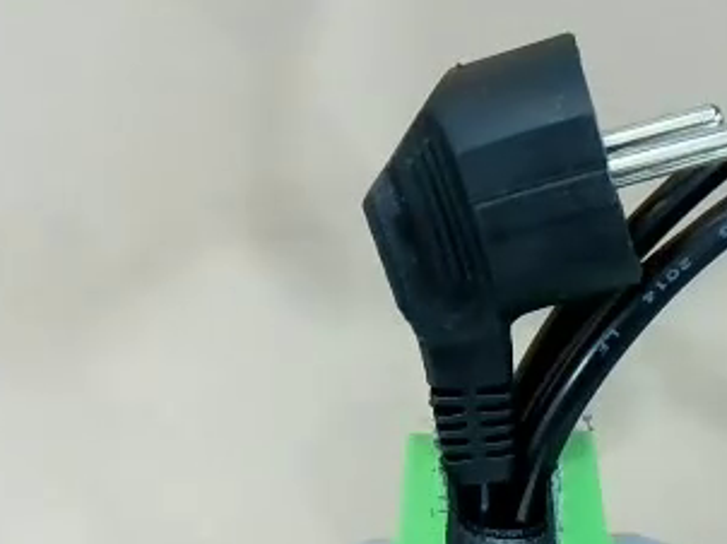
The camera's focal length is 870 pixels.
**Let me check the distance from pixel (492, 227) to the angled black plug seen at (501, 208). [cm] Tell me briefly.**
The distance is about 0.3 centimeters.

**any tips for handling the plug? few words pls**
Grip the body, avoid bending the pins

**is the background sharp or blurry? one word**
Blurry

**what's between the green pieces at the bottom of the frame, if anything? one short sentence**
A bundled black power cable is between them.

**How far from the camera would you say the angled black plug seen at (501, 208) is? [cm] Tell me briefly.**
Maybe 11.2 centimeters.

